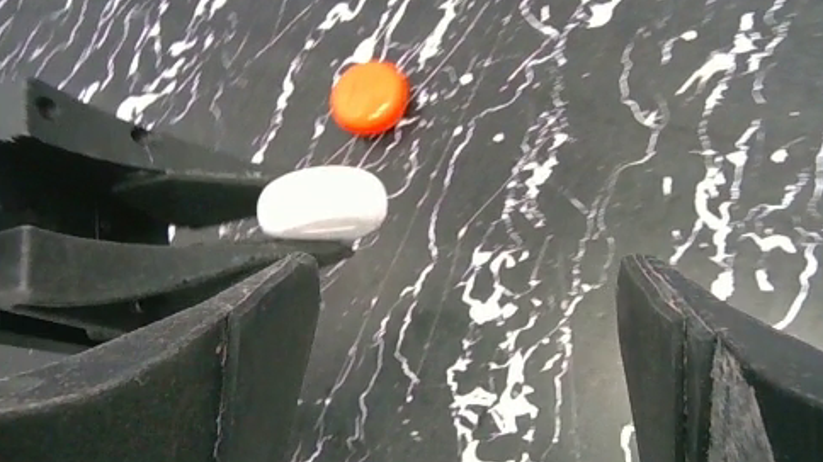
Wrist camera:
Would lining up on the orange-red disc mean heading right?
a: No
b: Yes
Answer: a: No
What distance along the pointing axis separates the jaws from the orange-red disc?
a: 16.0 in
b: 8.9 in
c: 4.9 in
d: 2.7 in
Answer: b: 8.9 in
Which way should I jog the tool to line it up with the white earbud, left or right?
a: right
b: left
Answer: b: left
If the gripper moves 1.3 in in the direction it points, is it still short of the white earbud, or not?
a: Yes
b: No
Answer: a: Yes
